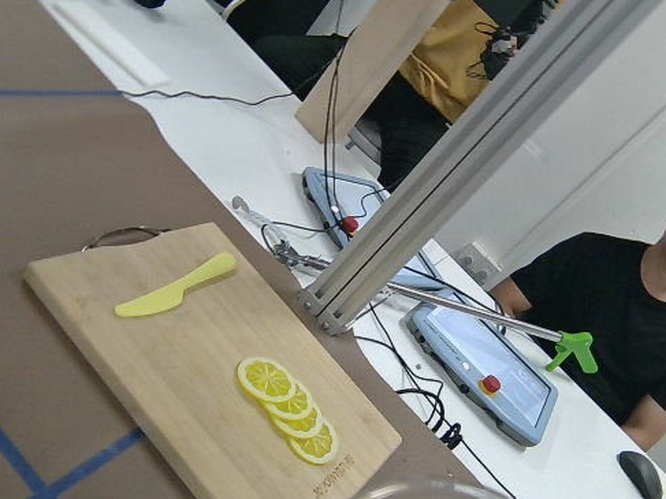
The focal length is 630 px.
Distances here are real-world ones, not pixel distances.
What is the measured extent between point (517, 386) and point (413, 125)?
0.809m

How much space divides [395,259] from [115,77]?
656mm

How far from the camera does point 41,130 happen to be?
27.87 inches

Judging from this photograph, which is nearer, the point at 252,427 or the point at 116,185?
the point at 252,427

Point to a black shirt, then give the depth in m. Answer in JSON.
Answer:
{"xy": [651, 323], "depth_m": 1.405}

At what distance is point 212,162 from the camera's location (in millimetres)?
1085

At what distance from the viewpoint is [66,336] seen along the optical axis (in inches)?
21.12

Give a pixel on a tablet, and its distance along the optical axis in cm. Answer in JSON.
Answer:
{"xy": [480, 369], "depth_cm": 107.2}

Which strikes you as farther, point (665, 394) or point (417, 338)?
point (665, 394)

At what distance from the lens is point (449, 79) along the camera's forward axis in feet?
5.512

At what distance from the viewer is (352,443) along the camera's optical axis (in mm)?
620

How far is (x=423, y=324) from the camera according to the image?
106.7 cm

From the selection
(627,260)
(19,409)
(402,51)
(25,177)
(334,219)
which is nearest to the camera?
(19,409)

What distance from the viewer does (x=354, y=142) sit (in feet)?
5.547

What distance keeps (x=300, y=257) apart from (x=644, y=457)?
81.5 centimetres

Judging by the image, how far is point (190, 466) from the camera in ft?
1.632

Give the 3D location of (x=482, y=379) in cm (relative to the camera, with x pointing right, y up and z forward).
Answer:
(25.2, -22.0, 104.9)

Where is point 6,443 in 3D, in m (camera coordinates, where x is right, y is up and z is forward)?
(-0.226, -0.135, 0.445)

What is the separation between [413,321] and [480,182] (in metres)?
0.483
